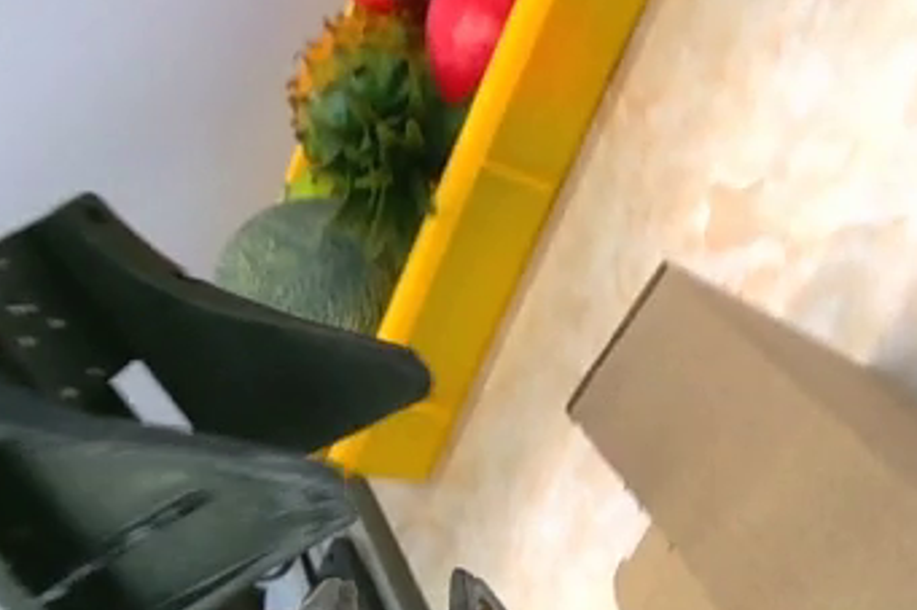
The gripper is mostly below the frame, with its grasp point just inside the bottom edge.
How far forward, along the gripper's axis, is the box at (861, 557) from the tips of the jaws (cm)? -> 3.5 cm
left or right for the box at (861, 557) -> right
